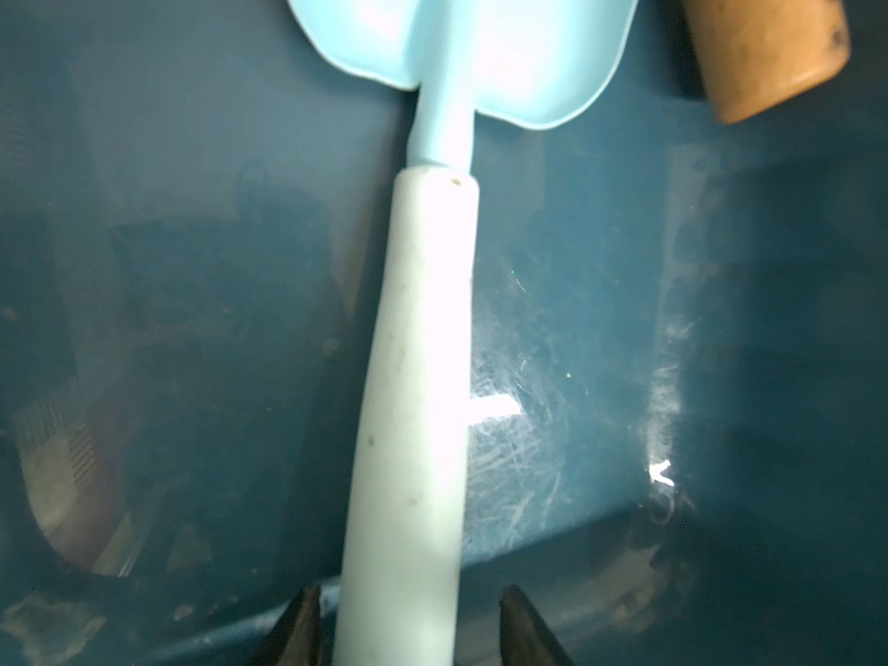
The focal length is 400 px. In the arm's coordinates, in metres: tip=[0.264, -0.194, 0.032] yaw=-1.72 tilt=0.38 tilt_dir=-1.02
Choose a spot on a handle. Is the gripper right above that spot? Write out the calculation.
Handle: pixel (393, 660)
Where the gripper would land: (416, 572)
Error right in the picture: about -0.010 m
Error up in the picture: about 0.001 m
Picture right, in the arm's axes = (cos(yaw), sin(yaw)) = (cos(-1.72), sin(-1.72)) = (-0.149, -0.989)
Picture up, in the arm's axes = (-sin(yaw), cos(yaw)) = (0.989, -0.149)
Move = error right * picture right + error up * picture up = -0.010 * (-0.149, -0.989) + 0.001 * (0.989, -0.149) = (0.002, 0.010) m
Goal = tip + move = (0.264, -0.194) + (0.002, 0.010) = (0.266, -0.184) m
Length of the move = sqrt(0.002^2 + 0.010^2) = 0.010 m
Lined up (within 0.02 m)? 0.010 < 0.02, so yes
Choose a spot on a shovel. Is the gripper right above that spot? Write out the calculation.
Shovel: pixel (519, 61)
Where the gripper would land: (416, 572)
Error right in the picture: about 0.028 m
Error up in the picture: about 0.109 m
Picture right, in the arm's axes = (cos(yaw), sin(yaw)) = (cos(-1.72), sin(-1.72)) = (-0.149, -0.989)
Picture up, in the arm's axes = (-sin(yaw), cos(yaw)) = (0.989, -0.149)
Move = error right * picture right + error up * picture up = 0.028 * (-0.149, -0.989) + 0.109 * (0.989, -0.149) = (0.104, -0.044) m
Goal = tip + move = (0.264, -0.194) + (0.104, -0.044) = (0.368, -0.238) m
Length of the move = sqrt(0.104^2 + (-0.044)^2) = 0.113 m
Lined up (within 0.02 m)? 0.113 >= 0.02, so no
